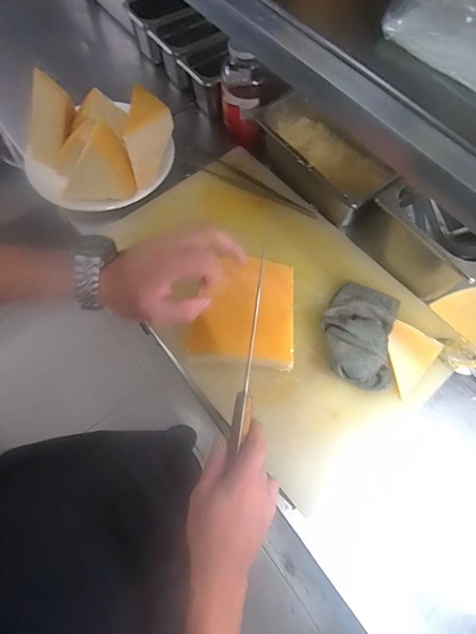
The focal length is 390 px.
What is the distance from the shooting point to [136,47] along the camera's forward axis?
0.91m

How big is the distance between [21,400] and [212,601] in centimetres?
140.4

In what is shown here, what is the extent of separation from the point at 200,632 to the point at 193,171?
67.7cm

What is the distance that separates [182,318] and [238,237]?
313 mm

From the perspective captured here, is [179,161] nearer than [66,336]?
Yes

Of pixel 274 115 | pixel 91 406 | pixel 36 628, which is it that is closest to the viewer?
pixel 36 628

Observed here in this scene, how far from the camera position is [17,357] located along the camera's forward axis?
154.8cm

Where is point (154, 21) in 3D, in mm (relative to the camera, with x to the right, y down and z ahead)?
(-173, -618, 804)

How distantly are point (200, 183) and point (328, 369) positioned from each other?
40.6 cm

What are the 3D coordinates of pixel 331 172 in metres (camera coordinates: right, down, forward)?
(0.172, -0.264, 0.697)

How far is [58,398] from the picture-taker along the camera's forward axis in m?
1.49

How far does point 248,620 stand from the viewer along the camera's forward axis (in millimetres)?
1296

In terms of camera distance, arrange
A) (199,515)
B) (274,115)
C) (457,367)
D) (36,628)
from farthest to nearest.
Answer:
(274,115), (457,367), (36,628), (199,515)

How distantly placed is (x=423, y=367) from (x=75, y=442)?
0.52 meters

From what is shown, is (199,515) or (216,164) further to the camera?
(216,164)

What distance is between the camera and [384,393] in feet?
1.77

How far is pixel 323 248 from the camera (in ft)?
2.09

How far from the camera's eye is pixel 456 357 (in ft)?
1.82

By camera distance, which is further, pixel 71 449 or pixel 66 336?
pixel 66 336

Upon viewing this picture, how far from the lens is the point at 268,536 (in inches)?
51.20

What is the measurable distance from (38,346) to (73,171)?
1.08m

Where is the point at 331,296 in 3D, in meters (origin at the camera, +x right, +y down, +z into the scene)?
(0.145, -0.032, 0.590)

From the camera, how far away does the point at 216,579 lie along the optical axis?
0.34 meters
